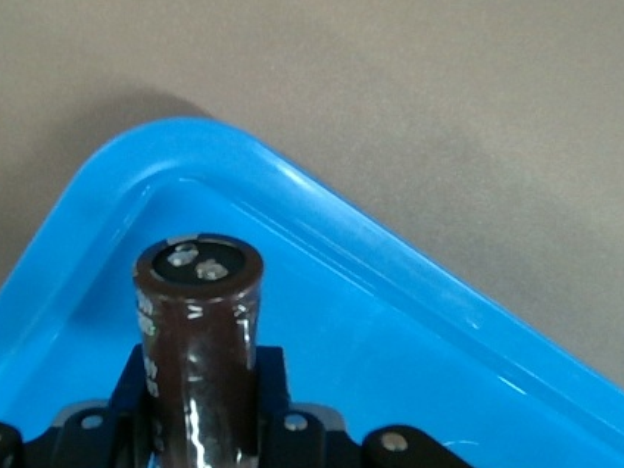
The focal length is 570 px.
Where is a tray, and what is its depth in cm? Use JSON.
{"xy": [390, 342], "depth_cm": 21.4}
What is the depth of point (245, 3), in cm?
17.8
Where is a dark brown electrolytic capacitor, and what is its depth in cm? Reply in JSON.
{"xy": [197, 283], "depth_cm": 12.4}
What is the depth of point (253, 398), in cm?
13.5
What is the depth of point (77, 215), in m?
0.15
